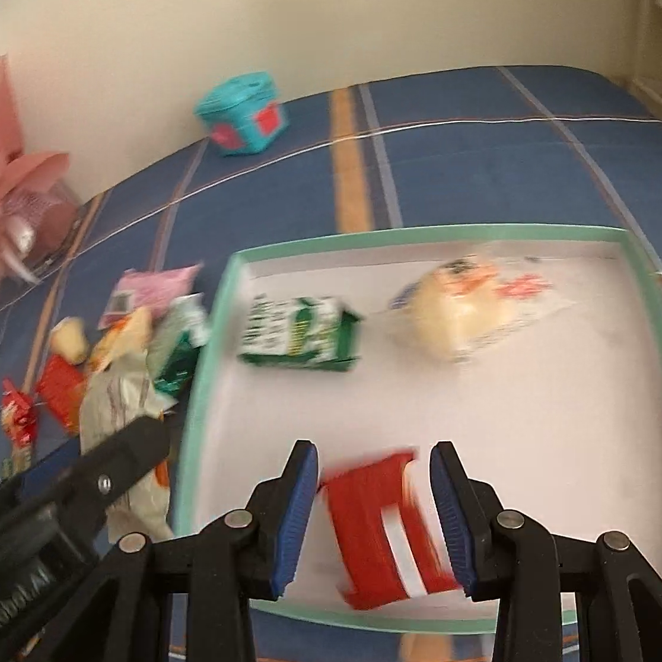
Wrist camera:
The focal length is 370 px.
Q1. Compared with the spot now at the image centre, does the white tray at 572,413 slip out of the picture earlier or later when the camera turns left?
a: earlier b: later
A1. a

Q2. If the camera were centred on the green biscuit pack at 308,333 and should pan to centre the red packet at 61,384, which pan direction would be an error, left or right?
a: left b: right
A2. b

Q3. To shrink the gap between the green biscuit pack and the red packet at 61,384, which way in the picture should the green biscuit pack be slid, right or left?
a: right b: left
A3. b

